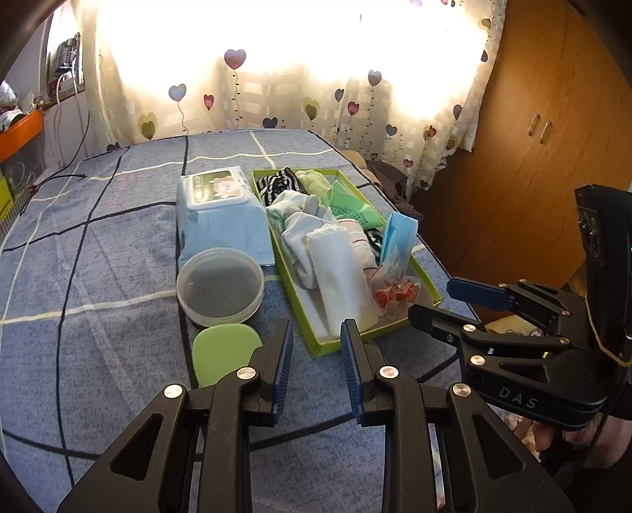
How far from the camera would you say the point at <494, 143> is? It's about 656 mm away.
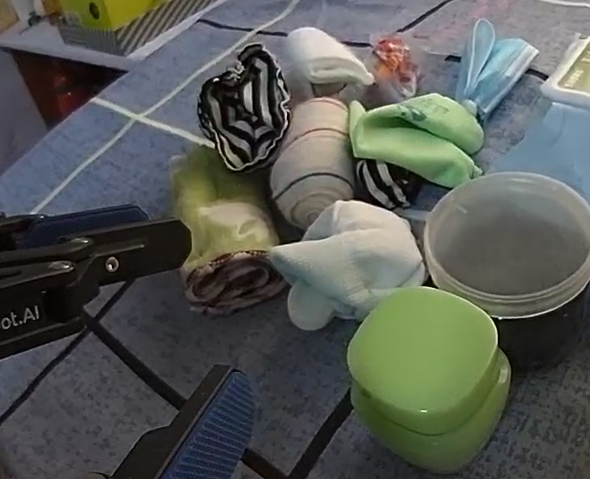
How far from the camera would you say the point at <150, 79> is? It's about 536 mm away.
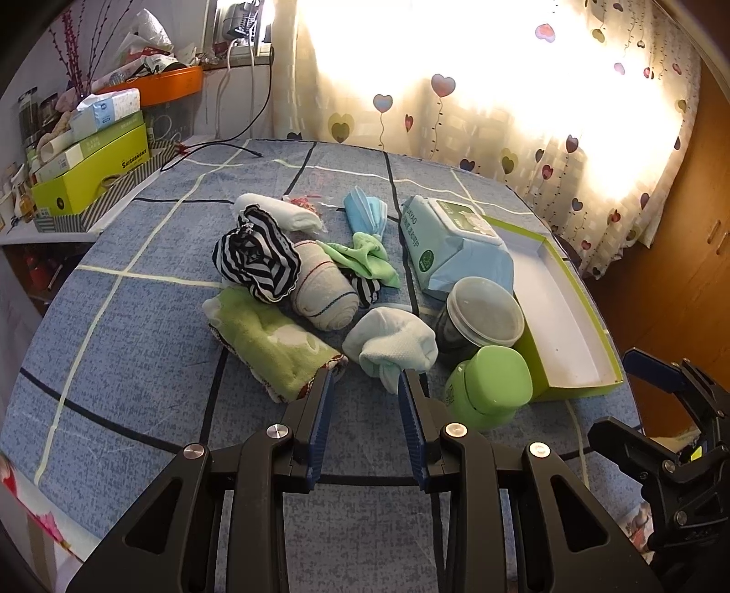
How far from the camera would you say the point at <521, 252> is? It's about 401 mm away.
